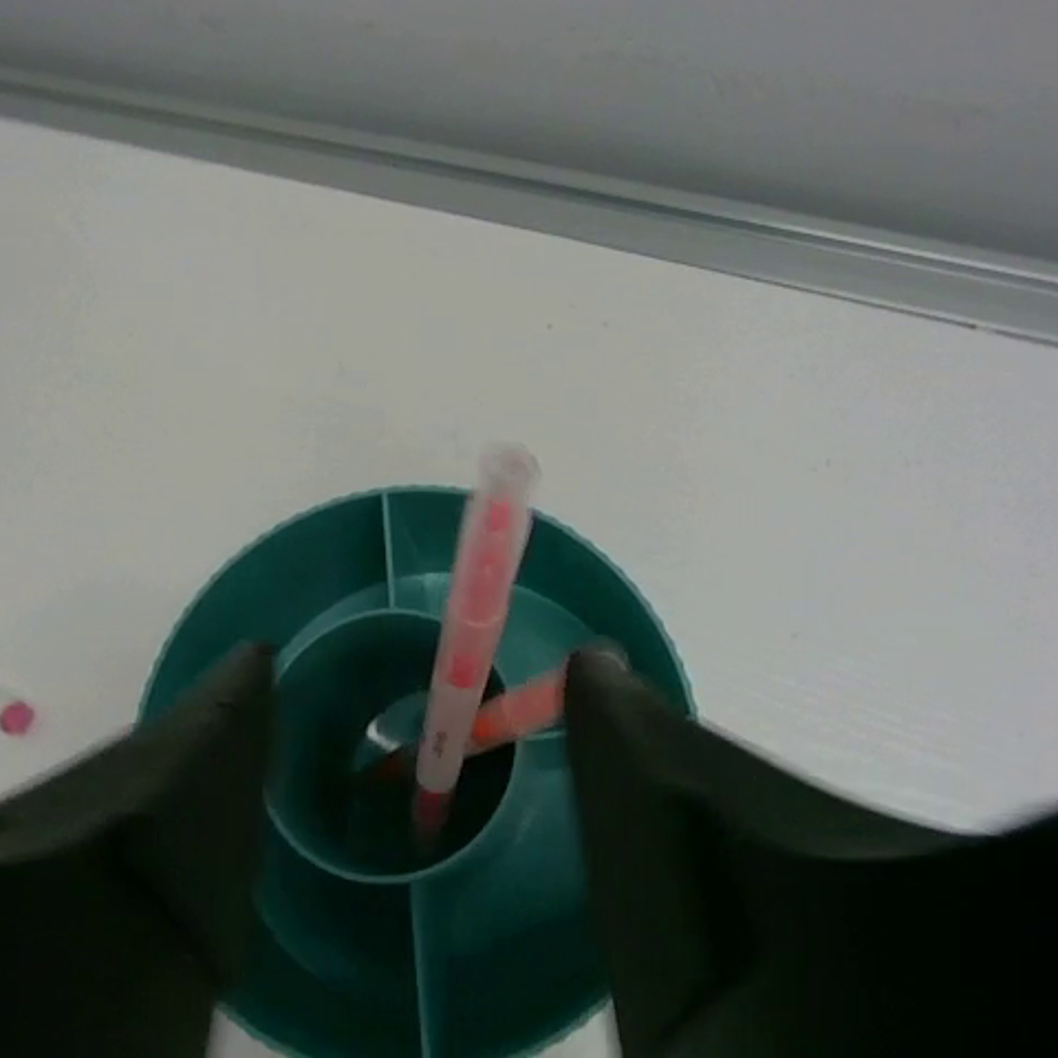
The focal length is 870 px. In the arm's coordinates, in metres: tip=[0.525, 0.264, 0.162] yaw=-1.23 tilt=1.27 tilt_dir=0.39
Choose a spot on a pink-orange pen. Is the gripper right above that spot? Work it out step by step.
Pink-orange pen: at (477, 574)
Going straight down, the gripper lands at: (450, 715)
Error right in the picture ≈ 0.009 m
Error up in the picture ≈ 0.020 m
Picture right, in the arm's axes = (cos(yaw), sin(yaw)) = (cos(-1.23), sin(-1.23)) = (0.334, -0.942)
Picture up, in the arm's axes = (-sin(yaw), cos(yaw)) = (0.942, 0.334)
Move = error right * picture right + error up * picture up = 0.009 * (0.334, -0.942) + 0.020 * (0.942, 0.334) = (0.022, -0.002) m
New position = tip + move = (0.525, 0.264) + (0.022, -0.002) = (0.547, 0.262) m
Distance to move = sqrt(0.022^2 + (-0.002)^2) = 0.022 m
Lined up (within 0.02 m)? 0.022 >= 0.02, so no
